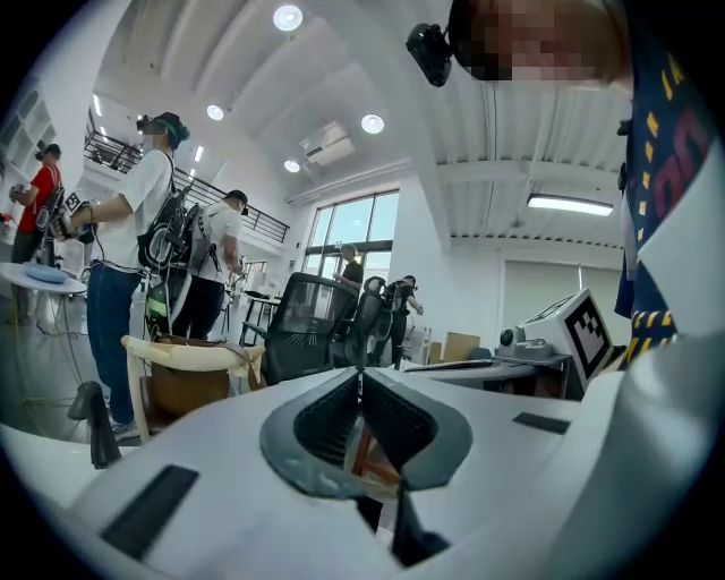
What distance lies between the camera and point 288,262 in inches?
234.55

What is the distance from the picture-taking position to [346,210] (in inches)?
216.63

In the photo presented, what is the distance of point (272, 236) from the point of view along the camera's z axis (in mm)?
5910

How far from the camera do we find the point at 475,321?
287.4 cm

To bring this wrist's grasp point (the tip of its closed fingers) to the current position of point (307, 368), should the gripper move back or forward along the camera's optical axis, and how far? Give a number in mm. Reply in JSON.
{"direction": "forward", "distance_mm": 810}

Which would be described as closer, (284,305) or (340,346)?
(284,305)

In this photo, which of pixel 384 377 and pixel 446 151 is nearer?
pixel 384 377

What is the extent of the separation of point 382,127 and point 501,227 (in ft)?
11.266

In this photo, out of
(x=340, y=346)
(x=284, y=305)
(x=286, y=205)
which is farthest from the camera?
(x=286, y=205)

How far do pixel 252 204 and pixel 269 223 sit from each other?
92.9 centimetres

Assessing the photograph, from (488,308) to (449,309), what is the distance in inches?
30.43

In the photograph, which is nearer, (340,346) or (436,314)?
(340,346)

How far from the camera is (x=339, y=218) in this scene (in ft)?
18.264

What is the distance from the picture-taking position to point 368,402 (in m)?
0.096

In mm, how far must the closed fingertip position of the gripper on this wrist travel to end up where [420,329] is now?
3105

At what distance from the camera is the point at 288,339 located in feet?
2.871

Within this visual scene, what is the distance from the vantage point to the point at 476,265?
10.041ft

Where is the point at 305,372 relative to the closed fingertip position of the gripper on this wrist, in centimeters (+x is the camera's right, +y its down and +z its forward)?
(-32.1, 44.3, 78.8)

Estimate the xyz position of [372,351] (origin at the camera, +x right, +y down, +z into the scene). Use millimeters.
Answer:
(110, 590, 1468)

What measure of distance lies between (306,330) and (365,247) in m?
4.066

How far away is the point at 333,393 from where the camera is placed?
81 millimetres

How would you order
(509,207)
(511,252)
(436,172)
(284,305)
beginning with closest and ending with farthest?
(284,305) < (436,172) < (509,207) < (511,252)

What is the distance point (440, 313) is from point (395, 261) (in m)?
1.542

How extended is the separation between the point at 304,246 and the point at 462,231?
488.9 centimetres

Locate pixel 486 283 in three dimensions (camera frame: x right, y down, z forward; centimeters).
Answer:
(248.1, -4.3, 290.3)

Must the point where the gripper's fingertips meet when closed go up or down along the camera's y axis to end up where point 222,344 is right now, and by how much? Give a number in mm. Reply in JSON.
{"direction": "down", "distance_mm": 95}

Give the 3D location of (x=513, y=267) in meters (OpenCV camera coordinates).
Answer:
(3.043, -0.358, 2.702)
